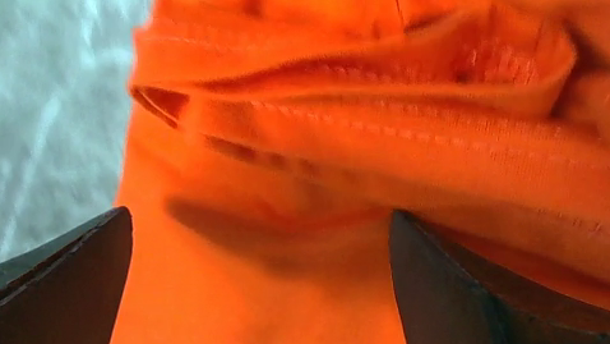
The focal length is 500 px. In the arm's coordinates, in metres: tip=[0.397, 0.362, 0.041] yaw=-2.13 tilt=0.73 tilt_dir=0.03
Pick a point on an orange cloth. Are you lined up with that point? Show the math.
Orange cloth: at (357, 53)
Spot straight below the gripper: (268, 213)
Error right in the image ≈ 0.029 m
Error up in the image ≈ 0.050 m
Image right, in the arm's axes = (cos(yaw), sin(yaw)) = (cos(-2.13), sin(-2.13)) = (-0.531, -0.848)
Image up, in the arm's axes = (-sin(yaw), cos(yaw)) = (0.848, -0.531)
Move = error right × image right + error up × image up = 0.029 × (-0.531, -0.848) + 0.050 × (0.848, -0.531) = (0.027, -0.051) m
New position = tip + move = (0.397, 0.362) + (0.027, -0.051) = (0.424, 0.311) m
Distance to move = √(0.027² + (-0.051)²) = 0.058 m
Lined up (within 0.02 m)? 0.058 ≥ 0.02, so no
